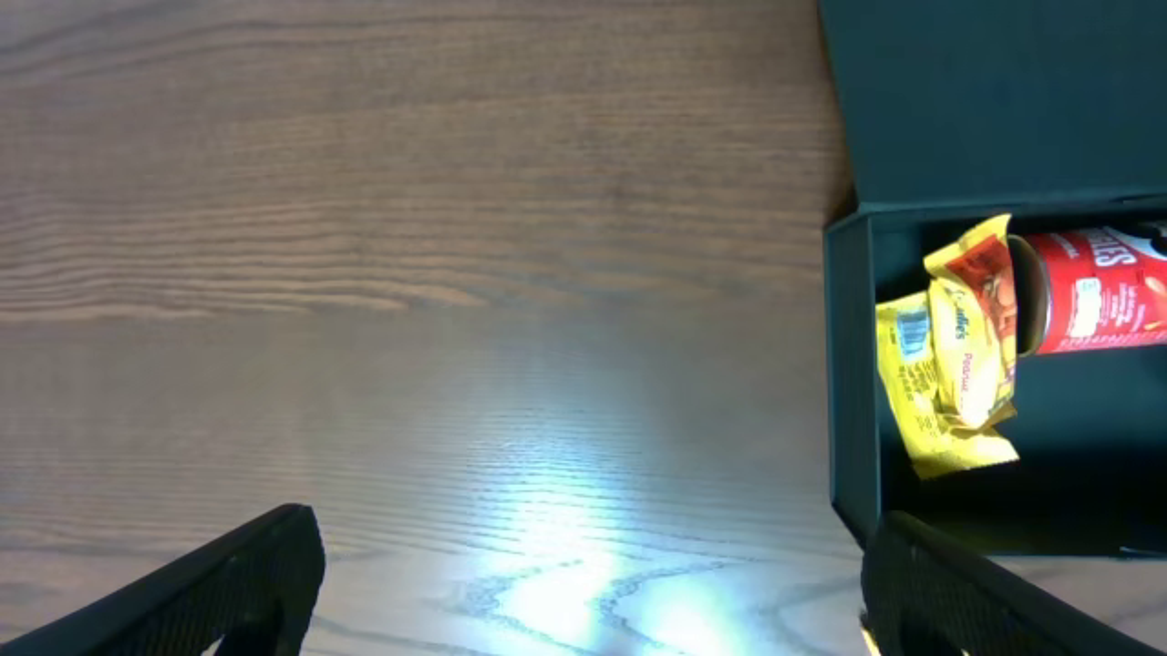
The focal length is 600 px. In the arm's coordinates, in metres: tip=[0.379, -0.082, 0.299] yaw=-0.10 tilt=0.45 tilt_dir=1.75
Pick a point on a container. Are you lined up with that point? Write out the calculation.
Container: at (848, 401)
Spot straight below the gripper: (645, 365)
Error right in the image ≈ 0.120 m
Error up in the image ≈ -0.016 m
Image right, in the arm's axes = (cos(yaw), sin(yaw)) = (cos(-0.10), sin(-0.10)) = (0.995, -0.100)
Image up, in the arm's axes = (-sin(yaw), cos(yaw)) = (0.100, 0.995)
Move = error right · image right + error up · image up = 0.120 · (0.995, -0.100) + (-0.016) · (0.100, 0.995) = (0.118, -0.028) m
New position = tip + move = (0.379, -0.082) + (0.118, -0.028) = (0.497, -0.110) m
Distance to move = √(0.118² + (-0.028)²) = 0.121 m
Lined up (within 0.02 m)? 0.121 ≥ 0.02, so no
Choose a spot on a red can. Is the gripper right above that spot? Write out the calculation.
Red can: at (1094, 290)
Spot straight below the gripper: (645, 365)
Error right in the image ≈ 0.226 m
Error up in the image ≈ 0.049 m
Image right, in the arm's axes = (cos(yaw), sin(yaw)) = (cos(-0.10), sin(-0.10)) = (0.995, -0.100)
Image up, in the arm's axes = (-sin(yaw), cos(yaw)) = (0.100, 0.995)
Move = error right · image right + error up · image up = 0.226 · (0.995, -0.100) + 0.049 · (0.100, 0.995) = (0.230, 0.026) m
New position = tip + move = (0.379, -0.082) + (0.230, 0.026) = (0.609, -0.056) m
Distance to move = √(0.230² + 0.026²) = 0.231 m
Lined up (within 0.02 m)? 0.231 ≥ 0.02, so no
